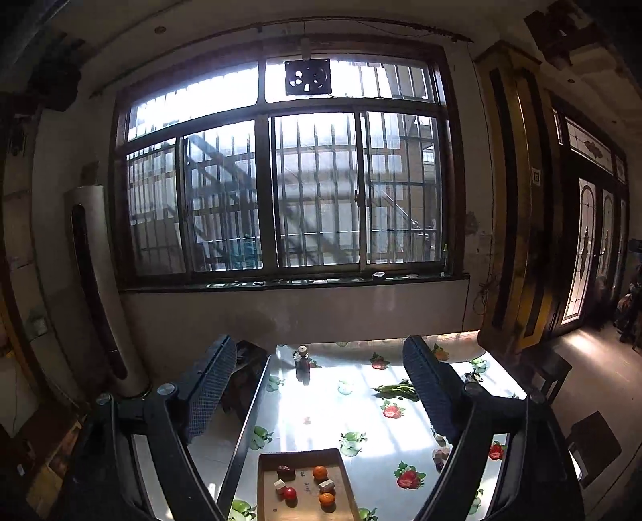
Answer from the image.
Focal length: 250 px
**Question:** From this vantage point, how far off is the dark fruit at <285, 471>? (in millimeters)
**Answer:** About 442 mm.

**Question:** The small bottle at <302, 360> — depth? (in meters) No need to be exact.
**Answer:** 0.88 m from the camera.

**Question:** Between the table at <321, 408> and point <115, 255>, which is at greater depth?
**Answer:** Probably point <115, 255>.

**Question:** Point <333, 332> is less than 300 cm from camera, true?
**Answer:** Yep

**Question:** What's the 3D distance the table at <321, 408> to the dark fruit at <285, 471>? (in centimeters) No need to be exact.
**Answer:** About 27 cm apart.

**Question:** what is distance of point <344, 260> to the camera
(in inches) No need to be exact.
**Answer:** That's 66 in.

